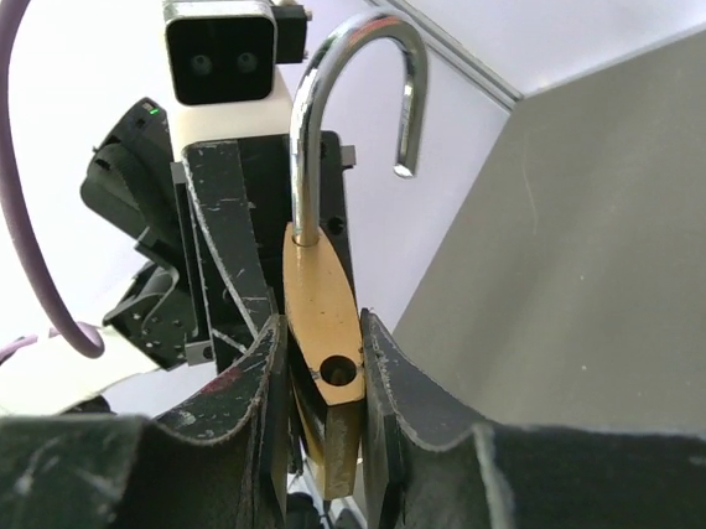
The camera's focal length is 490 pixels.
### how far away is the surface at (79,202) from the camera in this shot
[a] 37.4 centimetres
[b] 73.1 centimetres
b

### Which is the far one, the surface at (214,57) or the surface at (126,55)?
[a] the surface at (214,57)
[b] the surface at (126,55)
b

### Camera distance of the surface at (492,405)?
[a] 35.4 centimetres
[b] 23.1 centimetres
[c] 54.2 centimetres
c

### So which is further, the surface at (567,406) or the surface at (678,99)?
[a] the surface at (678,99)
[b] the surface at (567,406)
a

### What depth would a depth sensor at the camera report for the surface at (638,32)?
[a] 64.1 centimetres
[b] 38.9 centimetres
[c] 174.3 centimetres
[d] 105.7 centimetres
a

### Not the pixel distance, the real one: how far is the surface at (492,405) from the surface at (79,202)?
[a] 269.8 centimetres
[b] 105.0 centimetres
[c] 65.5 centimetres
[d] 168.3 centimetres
c

